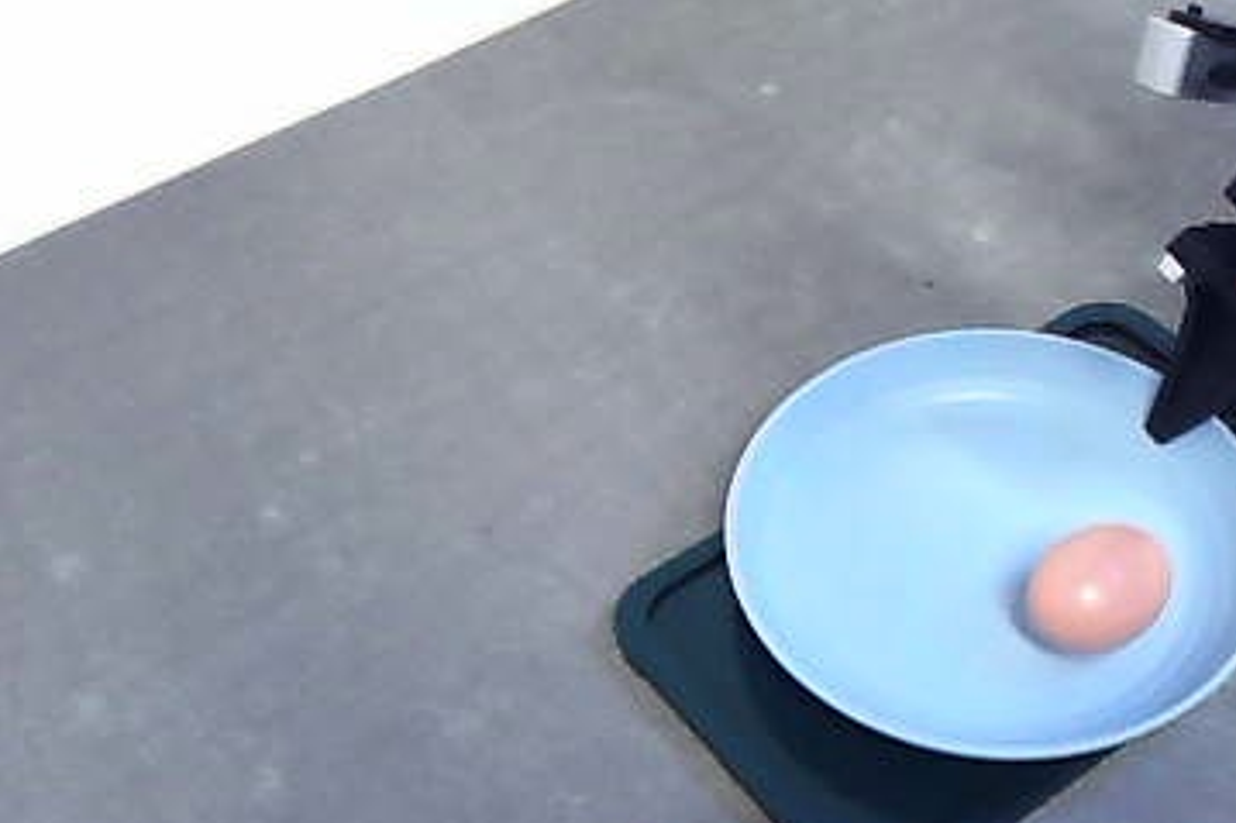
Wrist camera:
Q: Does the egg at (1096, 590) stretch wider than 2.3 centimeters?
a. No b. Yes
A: b. Yes
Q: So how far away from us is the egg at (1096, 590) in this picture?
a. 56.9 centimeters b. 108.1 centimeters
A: a. 56.9 centimeters
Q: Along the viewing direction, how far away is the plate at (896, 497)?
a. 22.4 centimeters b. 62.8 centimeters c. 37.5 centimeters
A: b. 62.8 centimeters
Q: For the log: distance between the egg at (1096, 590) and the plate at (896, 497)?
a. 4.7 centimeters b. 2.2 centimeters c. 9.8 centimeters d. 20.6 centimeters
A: c. 9.8 centimeters
